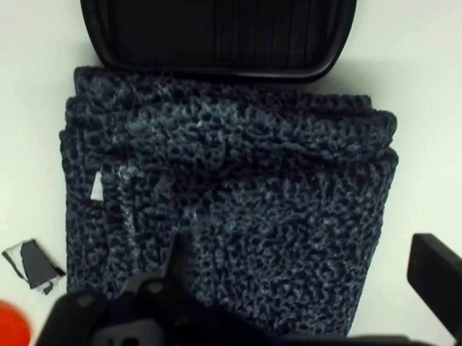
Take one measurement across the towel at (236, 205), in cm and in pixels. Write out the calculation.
True span ≈ 30.7 cm
Edges: (67, 188), (382, 221)
Span in pixels = √((382 − 67)² + (221 − 188)²) = 317 px
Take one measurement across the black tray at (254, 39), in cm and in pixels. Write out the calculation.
True span ≈ 25.2 cm
Edges: (91, 39), (346, 39)
Span in pixels = 346 − 91 = 255 px
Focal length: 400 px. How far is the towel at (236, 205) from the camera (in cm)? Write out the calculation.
Distance = focal length × true span / span in pixels = 400 × 30.7 / 317 = 38.7 cm
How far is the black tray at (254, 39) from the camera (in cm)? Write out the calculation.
Distance = focal length × true span / span in pixels = 400 × 25.2 / 255 = 39.5 cm
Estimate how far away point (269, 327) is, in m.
0.43
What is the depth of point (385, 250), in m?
0.51
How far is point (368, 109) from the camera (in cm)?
37.4
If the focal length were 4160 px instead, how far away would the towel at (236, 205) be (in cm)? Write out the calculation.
Distance = focal length × true span / span in pixels = 4160 × 30.7 / 317 = 402.9 cm
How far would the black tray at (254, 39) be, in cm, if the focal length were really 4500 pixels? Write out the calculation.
Distance = focal length × true span / span in pixels = 4500 × 25.2 / 255 = 444.7 cm
